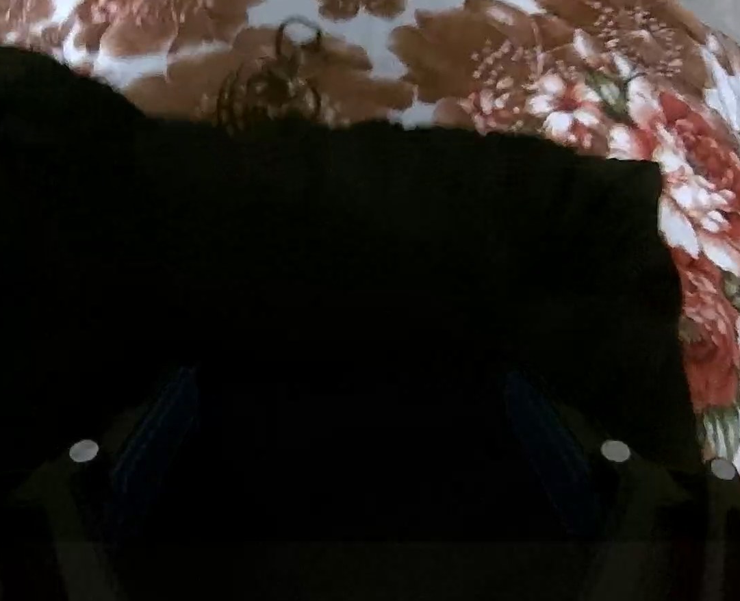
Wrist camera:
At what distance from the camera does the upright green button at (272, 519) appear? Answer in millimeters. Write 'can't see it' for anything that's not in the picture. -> can't see it
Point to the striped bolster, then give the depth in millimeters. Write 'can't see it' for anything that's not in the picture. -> can't see it
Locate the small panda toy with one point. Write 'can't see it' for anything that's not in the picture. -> can't see it
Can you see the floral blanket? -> Yes
